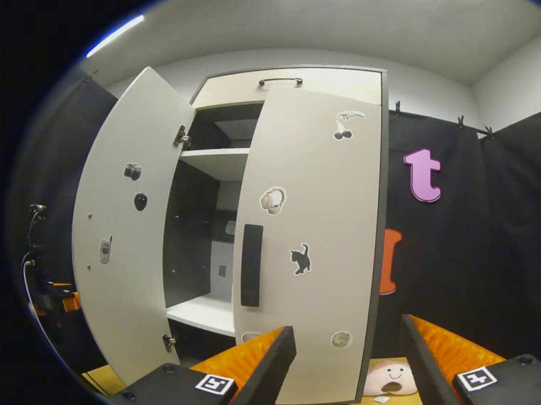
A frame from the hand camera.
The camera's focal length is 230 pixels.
- additional distance pixel [442, 96] beyond pixel [359, 348]: 93.3 centimeters.
- range to pixel [170, 234]: 56.7 centimeters.
- farther one between pixel [417, 148] and pixel [413, 78]: Pixel [413, 78].
